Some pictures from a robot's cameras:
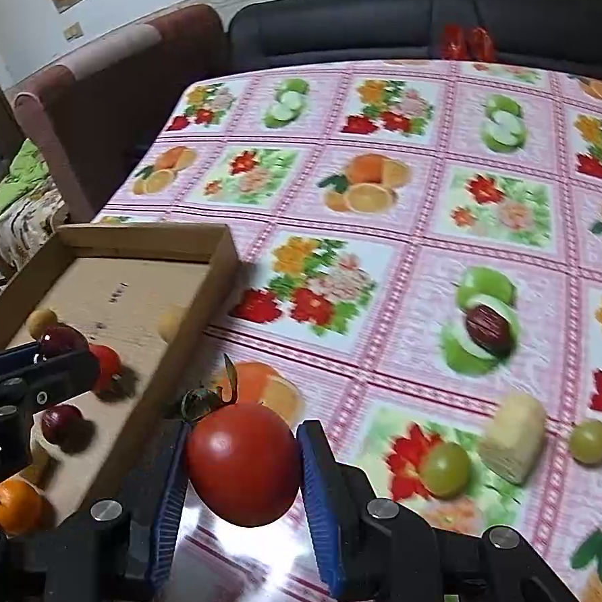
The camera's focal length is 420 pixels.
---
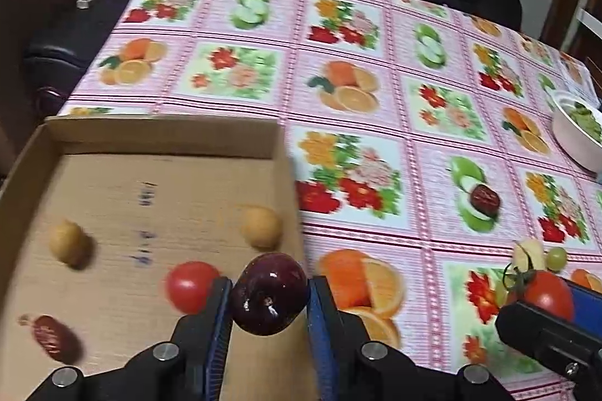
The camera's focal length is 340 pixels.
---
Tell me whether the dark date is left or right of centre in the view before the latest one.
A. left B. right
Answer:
B. right
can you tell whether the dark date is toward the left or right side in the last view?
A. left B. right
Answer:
A. left
